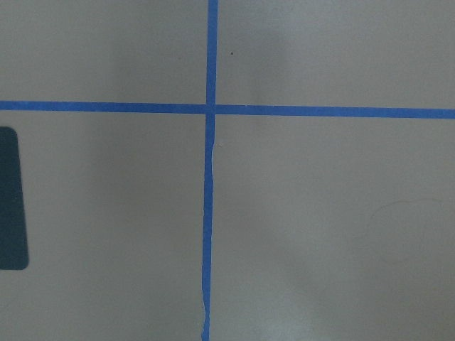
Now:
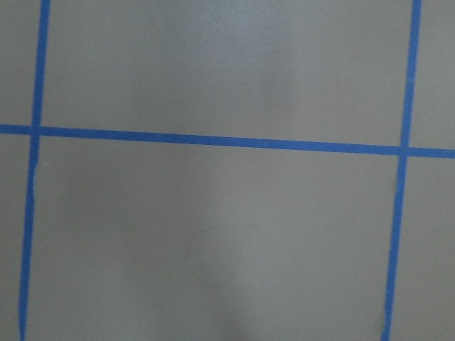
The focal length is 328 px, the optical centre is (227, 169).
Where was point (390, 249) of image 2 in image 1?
out of view
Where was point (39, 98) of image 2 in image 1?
[213, 75]
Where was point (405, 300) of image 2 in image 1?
out of view
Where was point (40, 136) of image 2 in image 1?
[215, 115]
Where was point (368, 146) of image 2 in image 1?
out of view
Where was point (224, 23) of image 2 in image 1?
out of view
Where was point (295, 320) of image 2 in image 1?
out of view
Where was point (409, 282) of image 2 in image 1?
out of view
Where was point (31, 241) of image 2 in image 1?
[209, 220]
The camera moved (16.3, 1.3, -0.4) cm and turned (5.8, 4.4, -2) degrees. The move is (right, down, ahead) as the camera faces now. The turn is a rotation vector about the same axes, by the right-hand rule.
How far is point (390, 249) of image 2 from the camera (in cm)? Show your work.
Match in image 1: out of view, so can't triangulate
Depth by eye ~ 36.9 cm
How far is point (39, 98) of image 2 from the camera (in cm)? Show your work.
Match in image 1: (213, 75)
Lens distortion: small
Without the rotation = (213, 75) rotated by (-5.8, -4.4, 2) degrees = (191, 109)
Parallax in x = 191 - 39 = 152 px
Pixels from centre = 191 - 227 = -36 px
Depth = (focal length * move right - pixels from centre * move ahead) / parallax = (328 * 16.3 - (-36) * (-0.4)) / 152 = (5346.4 - 14.4) / 152 = 5332 / 152 = 35.1 cm
